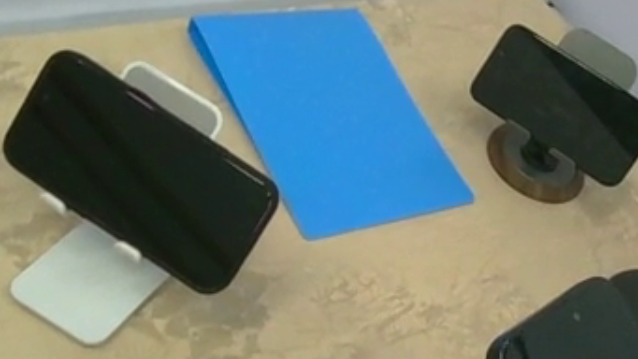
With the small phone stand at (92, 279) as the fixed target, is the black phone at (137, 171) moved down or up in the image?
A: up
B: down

B

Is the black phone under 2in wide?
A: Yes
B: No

B

